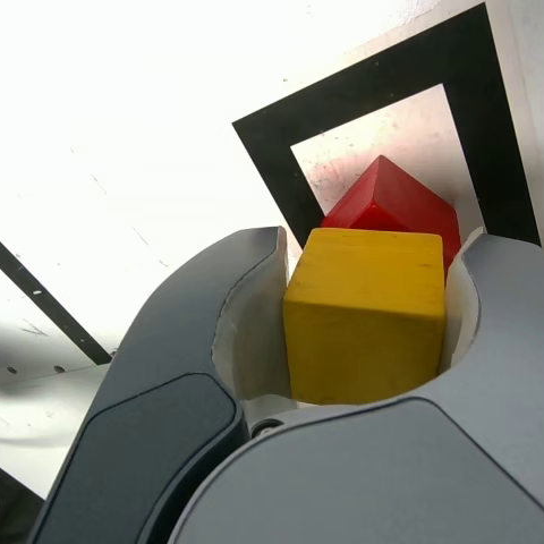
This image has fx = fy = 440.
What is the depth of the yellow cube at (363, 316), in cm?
10.2
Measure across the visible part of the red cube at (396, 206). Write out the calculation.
Actual size ≈ 4.4 cm
Edges: (350, 190), (458, 229)
Size in pixels = √((458 - 350)² + (229 - 190)²) = 115 px
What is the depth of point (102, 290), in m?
0.26
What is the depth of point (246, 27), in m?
0.16
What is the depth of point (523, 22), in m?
0.14
